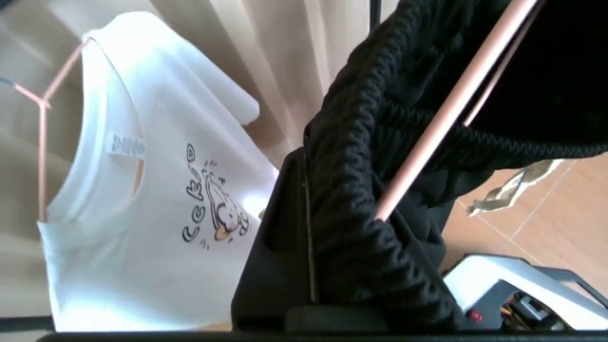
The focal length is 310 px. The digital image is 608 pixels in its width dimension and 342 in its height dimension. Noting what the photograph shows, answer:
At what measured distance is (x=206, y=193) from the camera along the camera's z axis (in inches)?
20.56

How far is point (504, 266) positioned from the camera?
898 mm

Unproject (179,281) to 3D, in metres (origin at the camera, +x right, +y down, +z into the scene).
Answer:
(-0.181, 0.165, 0.459)

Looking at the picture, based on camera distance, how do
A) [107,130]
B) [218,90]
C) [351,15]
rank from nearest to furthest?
[107,130] → [218,90] → [351,15]

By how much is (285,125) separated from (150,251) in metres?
0.671

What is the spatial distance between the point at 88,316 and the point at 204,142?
1.086 feet

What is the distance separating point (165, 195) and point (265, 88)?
1.589 feet

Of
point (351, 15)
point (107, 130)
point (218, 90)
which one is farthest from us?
point (351, 15)

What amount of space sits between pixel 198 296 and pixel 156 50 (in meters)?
0.373

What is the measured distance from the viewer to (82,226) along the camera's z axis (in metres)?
0.288

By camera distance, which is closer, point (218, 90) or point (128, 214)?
point (128, 214)

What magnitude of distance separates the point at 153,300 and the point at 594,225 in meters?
1.469

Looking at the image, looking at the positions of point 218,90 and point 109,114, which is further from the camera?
point 218,90

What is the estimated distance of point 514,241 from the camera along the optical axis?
3.809 ft

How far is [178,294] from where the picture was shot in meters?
0.448

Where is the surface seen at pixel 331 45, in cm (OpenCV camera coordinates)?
(9.3, -38.2, 92.9)

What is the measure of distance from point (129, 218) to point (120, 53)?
18.9cm

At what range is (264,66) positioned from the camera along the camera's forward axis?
773mm

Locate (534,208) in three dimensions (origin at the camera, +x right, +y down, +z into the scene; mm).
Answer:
(918, 146, 1193)

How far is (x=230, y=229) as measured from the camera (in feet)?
1.971

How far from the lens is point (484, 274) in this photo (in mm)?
912

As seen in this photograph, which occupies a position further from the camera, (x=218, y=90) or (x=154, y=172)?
(x=218, y=90)

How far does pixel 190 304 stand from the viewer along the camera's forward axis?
466 mm
